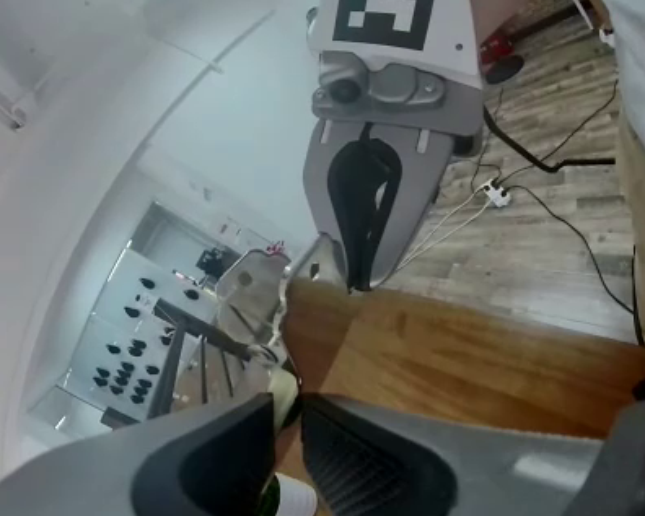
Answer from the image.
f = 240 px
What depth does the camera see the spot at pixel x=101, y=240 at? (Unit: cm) 278.8cm
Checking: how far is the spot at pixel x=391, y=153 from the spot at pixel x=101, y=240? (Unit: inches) 166.0in
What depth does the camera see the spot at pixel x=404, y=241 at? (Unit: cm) 14.2cm
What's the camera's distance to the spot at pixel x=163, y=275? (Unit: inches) 133.1in
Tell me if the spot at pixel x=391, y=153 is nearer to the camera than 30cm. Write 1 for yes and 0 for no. 1
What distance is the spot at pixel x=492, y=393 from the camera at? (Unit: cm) 27.8cm
